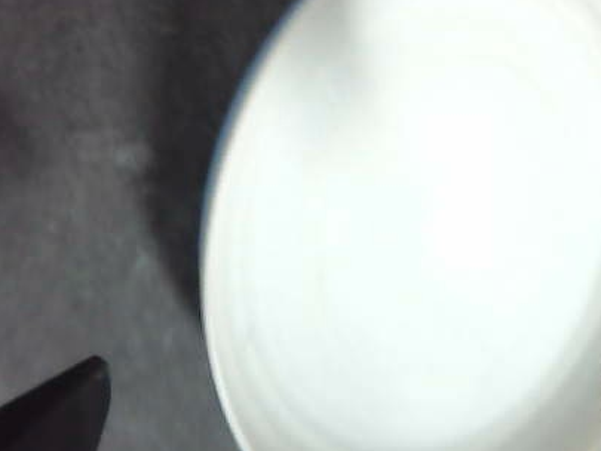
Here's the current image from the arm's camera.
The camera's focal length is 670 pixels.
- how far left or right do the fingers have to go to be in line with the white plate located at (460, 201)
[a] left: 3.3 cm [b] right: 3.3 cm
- b
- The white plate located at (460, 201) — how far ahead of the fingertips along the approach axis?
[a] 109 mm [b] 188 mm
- a
